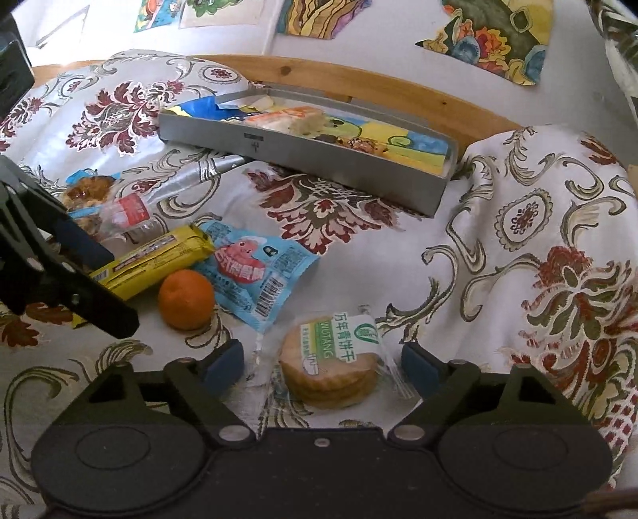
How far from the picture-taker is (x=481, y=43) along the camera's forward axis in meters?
0.355

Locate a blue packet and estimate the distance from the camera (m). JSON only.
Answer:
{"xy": [255, 275], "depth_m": 0.190}

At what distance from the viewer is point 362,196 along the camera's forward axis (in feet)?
0.789

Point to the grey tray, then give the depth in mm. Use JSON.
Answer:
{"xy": [299, 155], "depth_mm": 254}

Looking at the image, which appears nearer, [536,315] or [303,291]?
[536,315]

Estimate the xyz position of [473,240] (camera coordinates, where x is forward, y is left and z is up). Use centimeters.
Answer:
(20.8, -11.6, 2.6)

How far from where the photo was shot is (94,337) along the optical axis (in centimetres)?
12.7

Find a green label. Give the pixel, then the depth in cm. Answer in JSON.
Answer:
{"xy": [326, 337], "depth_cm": 13.9}

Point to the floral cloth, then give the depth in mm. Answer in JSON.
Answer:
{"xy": [558, 239], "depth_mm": 150}

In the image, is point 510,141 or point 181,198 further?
point 510,141

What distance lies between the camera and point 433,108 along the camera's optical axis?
39.5 centimetres

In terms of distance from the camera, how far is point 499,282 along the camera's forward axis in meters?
0.172

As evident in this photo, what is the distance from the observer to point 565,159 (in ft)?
0.655

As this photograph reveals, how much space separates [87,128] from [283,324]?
38.8 centimetres

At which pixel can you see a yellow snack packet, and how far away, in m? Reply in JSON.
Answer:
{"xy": [151, 263], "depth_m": 0.166}

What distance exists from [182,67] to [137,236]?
1.208 ft

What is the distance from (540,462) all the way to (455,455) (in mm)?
19

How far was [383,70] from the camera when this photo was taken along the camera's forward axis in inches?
17.58

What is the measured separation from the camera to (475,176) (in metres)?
0.258

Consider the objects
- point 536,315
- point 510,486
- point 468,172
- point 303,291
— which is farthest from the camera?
point 468,172

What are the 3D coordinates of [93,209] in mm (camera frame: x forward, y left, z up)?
(212, 214, 61)

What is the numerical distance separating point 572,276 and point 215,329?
214mm
